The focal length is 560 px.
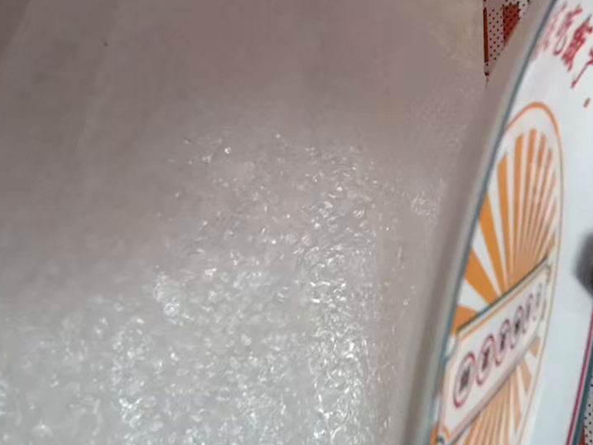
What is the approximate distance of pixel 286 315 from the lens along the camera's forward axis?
12.90 inches

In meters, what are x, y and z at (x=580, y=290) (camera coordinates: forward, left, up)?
(0.203, -0.110, -0.024)

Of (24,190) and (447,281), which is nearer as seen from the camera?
(447,281)

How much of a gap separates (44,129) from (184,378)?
0.12 m

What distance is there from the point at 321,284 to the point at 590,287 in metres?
0.18

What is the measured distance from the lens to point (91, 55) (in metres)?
0.22

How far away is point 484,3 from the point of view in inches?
27.79

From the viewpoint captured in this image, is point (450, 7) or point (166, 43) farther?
point (450, 7)

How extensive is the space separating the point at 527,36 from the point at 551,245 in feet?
0.33

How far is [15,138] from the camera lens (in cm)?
20.1

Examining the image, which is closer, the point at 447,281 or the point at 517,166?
the point at 447,281

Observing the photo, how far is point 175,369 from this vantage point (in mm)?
261

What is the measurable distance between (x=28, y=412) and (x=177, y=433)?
7.1 cm

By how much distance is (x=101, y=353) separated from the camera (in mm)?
230

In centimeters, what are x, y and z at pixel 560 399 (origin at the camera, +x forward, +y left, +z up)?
(20.4, -10.0, -6.2)

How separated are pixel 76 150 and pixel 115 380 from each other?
84mm

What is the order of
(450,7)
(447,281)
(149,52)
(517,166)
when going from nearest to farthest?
(447,281)
(517,166)
(149,52)
(450,7)

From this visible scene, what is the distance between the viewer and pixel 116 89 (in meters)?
0.23

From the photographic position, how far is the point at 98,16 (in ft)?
0.74

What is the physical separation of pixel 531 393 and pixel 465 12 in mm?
518

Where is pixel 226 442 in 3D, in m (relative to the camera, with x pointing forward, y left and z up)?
(0.289, 0.031, -0.098)

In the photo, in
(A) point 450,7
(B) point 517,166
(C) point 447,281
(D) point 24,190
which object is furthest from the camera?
(A) point 450,7

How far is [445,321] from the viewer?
0.263 ft
